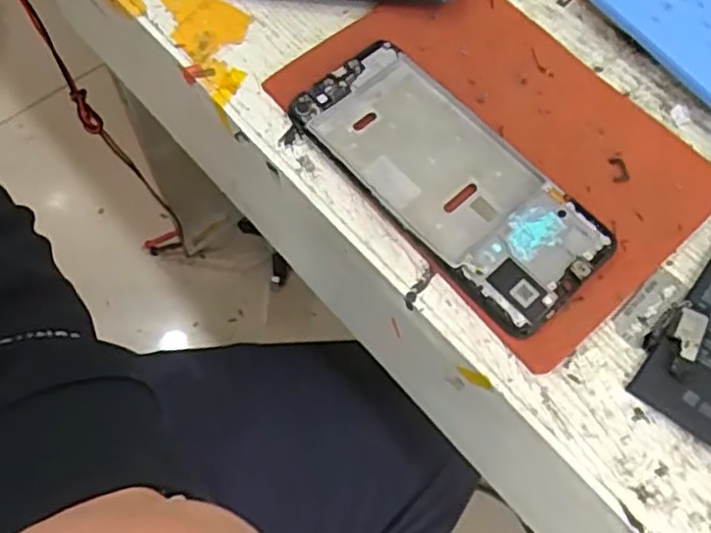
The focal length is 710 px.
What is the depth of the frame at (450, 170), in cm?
35.0
